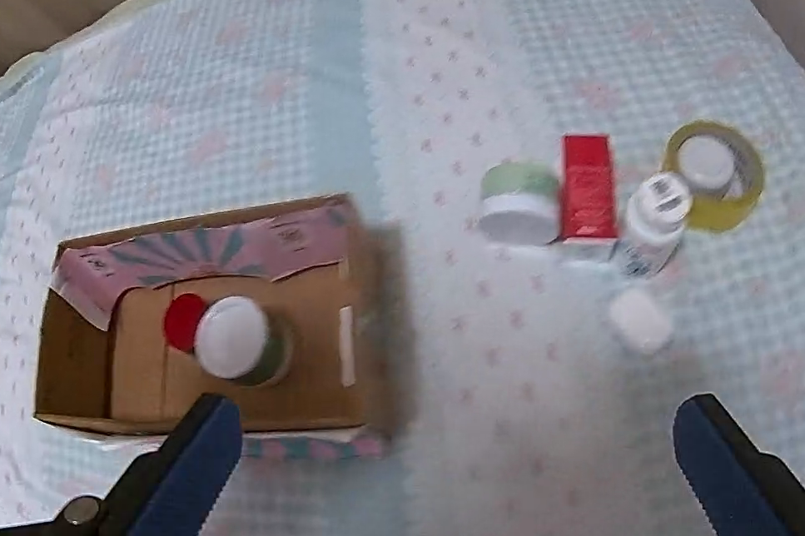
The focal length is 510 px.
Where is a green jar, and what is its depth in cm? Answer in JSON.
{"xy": [519, 202], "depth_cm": 38.6}
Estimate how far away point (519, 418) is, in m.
0.371
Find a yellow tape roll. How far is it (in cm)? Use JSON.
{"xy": [713, 177], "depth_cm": 39.2}
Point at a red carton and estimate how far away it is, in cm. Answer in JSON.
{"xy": [588, 189], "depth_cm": 40.7}
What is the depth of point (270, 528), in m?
0.350
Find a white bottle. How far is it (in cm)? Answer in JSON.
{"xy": [653, 218], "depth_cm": 32.7}
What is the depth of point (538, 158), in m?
0.466
